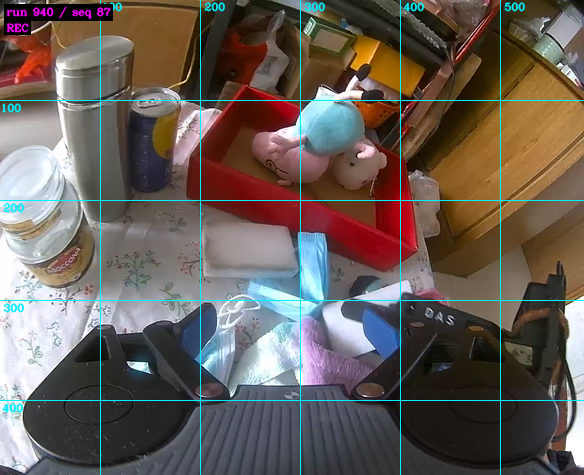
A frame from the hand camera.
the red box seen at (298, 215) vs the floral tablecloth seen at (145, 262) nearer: floral tablecloth
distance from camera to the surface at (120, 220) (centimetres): 25.5
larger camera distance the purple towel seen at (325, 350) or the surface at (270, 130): surface at (270, 130)
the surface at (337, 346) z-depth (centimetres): 24.9
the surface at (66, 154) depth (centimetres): 25.4
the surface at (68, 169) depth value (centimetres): 24.7
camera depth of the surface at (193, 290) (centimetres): 25.8
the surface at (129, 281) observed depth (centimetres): 23.2
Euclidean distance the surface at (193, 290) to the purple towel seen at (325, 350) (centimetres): 13.9
